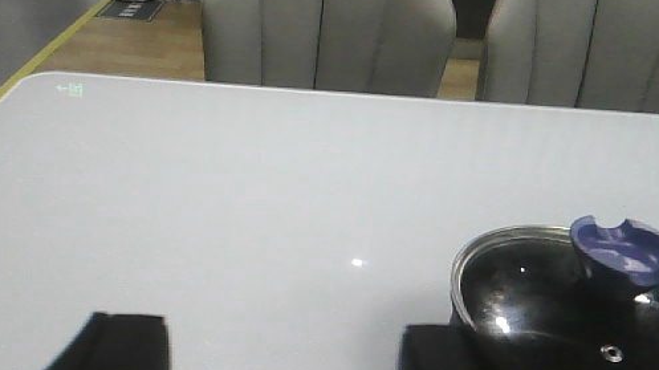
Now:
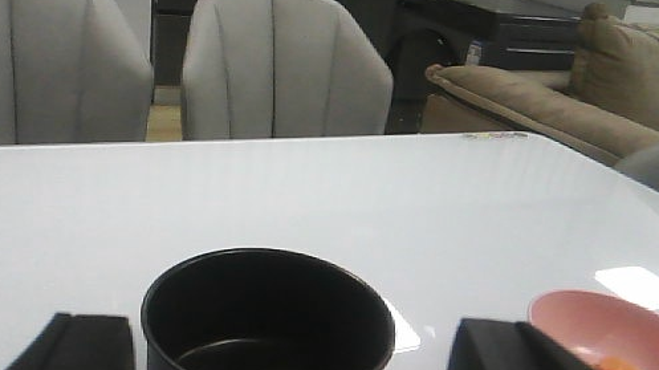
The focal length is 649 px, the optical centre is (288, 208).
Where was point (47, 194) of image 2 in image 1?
[345, 141]
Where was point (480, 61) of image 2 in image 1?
out of view
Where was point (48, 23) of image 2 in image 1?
out of view
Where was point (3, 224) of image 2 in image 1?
[306, 166]
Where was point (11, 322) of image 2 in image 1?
[308, 262]
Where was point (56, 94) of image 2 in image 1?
[356, 41]
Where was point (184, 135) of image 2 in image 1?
[479, 93]
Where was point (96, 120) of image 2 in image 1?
[390, 69]
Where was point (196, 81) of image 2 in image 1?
[501, 36]
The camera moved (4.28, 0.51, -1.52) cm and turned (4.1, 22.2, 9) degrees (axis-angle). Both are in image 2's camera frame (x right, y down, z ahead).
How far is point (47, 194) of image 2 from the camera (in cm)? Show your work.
In image 1: (345, 141)
Lens distortion: small
Without the rotation = (345, 141) rotated by (-4.1, -22.2, -9) degrees = (80, 198)
Disparity in x = 80 − 47 = 33 px
Pixels from centre = 80 − 288 = -208 px
Depth = (focal length × move right − pixels from centre × move ahead) ÷ disparity = (649 × 4.28 − (-208) × (-1.52)) ÷ 33 = (2777.72 − 316.16) ÷ 33 = 2461.56 ÷ 33 = 74.6 cm
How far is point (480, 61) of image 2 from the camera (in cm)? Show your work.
In image 1: out of view, so can't triangulate
Depth ≈ 206.3 cm
